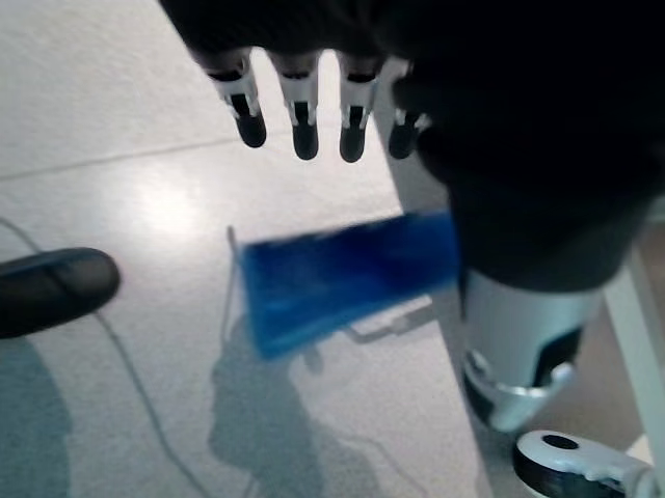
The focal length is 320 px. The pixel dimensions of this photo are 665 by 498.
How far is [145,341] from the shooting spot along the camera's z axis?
1.116 ft

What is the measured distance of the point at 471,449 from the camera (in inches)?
16.80

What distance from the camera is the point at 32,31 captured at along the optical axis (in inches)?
14.28

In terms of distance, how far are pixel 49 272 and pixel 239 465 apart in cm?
26.9

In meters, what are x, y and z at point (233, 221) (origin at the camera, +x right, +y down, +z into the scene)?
(-0.127, -0.054, 0.388)

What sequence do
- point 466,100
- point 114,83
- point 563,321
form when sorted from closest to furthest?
1. point 466,100
2. point 563,321
3. point 114,83

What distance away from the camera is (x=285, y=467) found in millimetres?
355

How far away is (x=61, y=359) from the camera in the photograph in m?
0.315

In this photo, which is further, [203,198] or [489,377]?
[203,198]

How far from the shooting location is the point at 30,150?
34.2 cm

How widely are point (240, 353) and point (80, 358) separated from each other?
0.150 m

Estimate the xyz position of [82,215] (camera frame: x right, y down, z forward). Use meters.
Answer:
(-0.273, -0.055, 0.347)

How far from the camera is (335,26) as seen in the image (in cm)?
7.1

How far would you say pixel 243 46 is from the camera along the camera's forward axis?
3.09 inches

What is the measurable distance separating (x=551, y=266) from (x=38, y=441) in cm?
42.5

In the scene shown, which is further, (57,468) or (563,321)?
(57,468)

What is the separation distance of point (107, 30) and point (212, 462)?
0.512 metres
